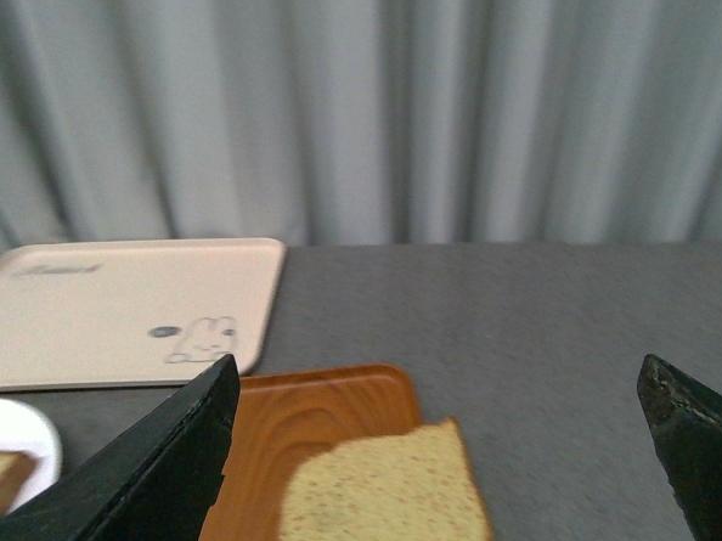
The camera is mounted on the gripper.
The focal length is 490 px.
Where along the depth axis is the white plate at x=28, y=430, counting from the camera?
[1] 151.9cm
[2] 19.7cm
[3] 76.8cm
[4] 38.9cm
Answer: 4
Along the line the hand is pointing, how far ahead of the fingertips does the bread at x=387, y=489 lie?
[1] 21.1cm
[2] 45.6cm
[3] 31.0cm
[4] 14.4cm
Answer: 4
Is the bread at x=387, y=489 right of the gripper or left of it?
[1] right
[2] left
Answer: 2
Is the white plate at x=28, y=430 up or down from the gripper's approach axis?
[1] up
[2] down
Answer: 2
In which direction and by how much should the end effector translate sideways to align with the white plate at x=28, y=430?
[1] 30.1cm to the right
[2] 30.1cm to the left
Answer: 2
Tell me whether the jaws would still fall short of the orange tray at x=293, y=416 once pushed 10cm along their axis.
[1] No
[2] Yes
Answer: 2
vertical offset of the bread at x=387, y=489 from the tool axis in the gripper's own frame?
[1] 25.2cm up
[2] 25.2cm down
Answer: 2
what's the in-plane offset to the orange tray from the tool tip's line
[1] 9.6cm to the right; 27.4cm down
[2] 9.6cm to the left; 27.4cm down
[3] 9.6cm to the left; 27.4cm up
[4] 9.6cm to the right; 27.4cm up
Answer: 2
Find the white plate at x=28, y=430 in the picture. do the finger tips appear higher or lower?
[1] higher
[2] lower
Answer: 1
